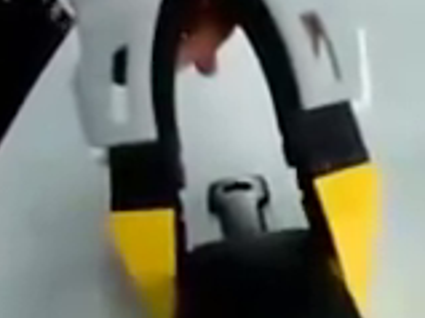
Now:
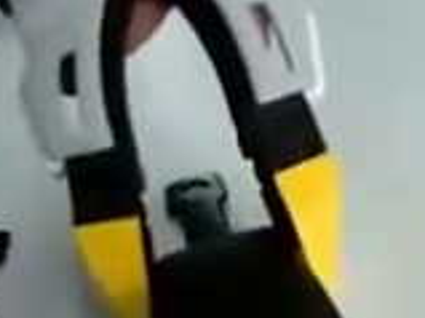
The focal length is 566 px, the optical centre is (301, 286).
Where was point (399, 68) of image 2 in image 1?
out of view
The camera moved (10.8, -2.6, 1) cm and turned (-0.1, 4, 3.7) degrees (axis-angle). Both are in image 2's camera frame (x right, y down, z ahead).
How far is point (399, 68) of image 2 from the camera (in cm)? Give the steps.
Same point in image 1: out of view, so can't triangulate
Estimated depth ≈ 38.3 cm
